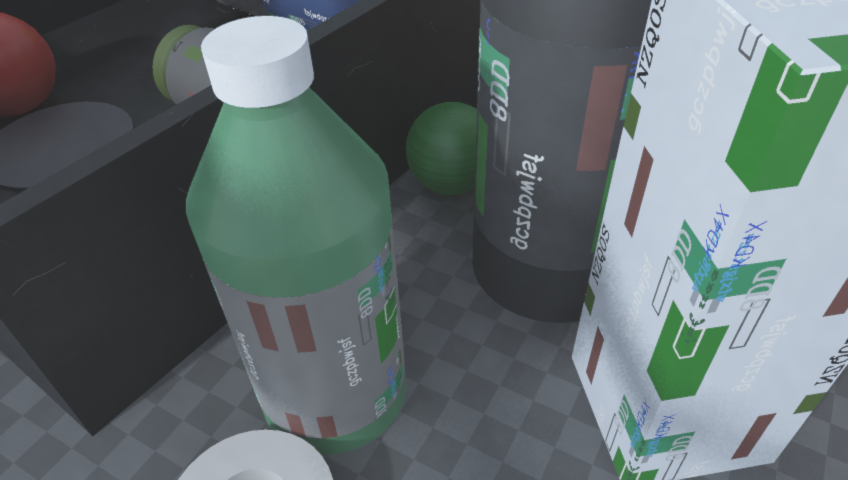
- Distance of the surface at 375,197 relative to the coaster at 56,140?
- Around 14 inches.
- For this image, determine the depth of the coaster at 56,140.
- 18 inches, roughly.
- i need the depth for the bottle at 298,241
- 8 inches or so.
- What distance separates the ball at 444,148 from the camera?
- Maybe 15 inches.
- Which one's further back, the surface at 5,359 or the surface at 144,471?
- The surface at 5,359 is farther.
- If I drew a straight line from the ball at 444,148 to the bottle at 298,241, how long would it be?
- ~7 inches
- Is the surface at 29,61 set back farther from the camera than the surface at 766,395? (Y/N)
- Y
